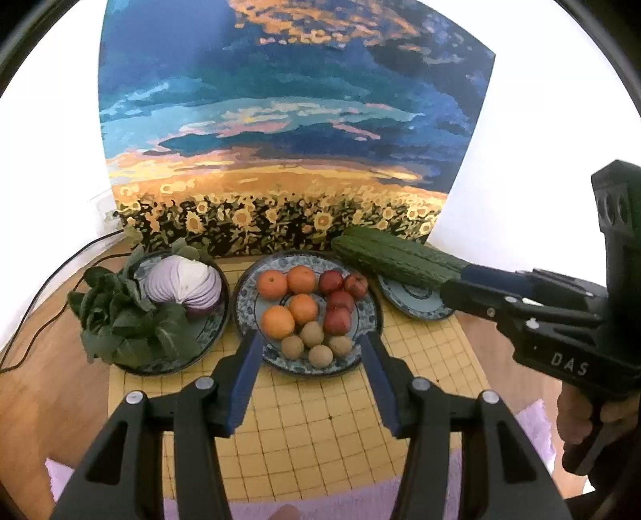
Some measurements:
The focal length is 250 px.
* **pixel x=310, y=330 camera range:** 10 inches
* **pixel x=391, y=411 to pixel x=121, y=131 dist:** 12 inches
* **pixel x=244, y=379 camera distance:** 3 inches
